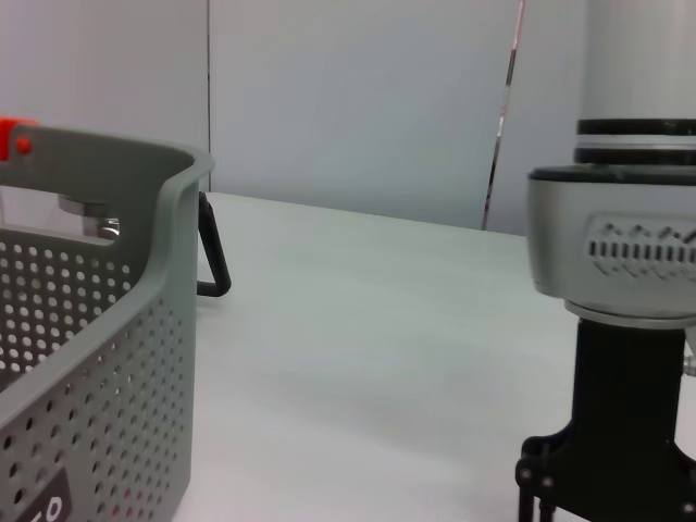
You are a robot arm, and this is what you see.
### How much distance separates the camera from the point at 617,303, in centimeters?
In camera coordinates, the point at 617,303 has a depth of 24.3 cm.

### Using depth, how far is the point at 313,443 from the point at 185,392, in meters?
From the point at 313,443 to the point at 185,392 it is 0.116 m.

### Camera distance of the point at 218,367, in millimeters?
Seen from the camera, the point at 218,367 lies at a depth of 499 mm.

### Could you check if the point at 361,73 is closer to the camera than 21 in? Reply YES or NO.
NO.

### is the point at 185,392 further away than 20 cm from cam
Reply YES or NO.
YES.

